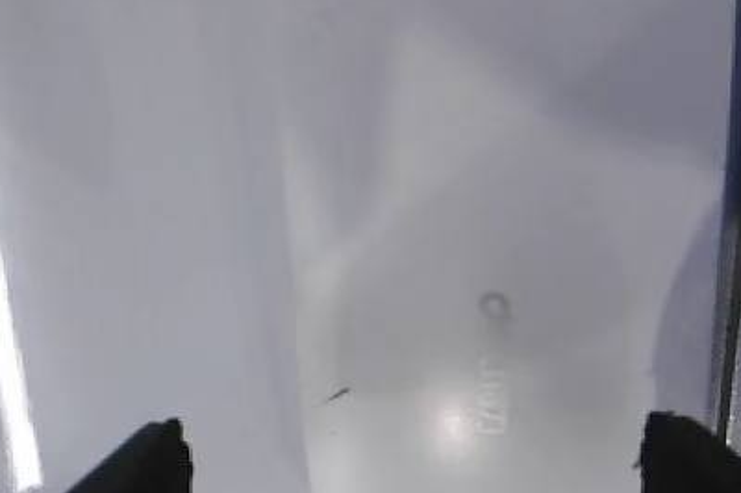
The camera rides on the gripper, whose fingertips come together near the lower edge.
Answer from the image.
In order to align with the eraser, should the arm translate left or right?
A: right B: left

A

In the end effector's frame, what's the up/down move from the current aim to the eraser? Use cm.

1.7cm up

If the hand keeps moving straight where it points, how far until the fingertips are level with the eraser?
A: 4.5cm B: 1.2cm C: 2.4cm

C

